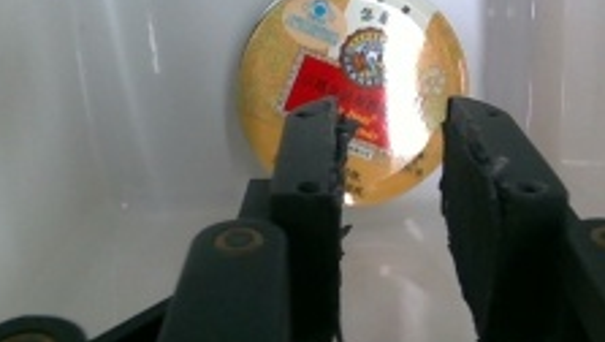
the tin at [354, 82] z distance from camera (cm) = 17.0
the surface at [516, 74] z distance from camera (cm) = 19.9
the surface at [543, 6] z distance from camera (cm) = 19.3
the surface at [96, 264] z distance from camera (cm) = 21.0
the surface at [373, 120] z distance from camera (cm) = 17.4
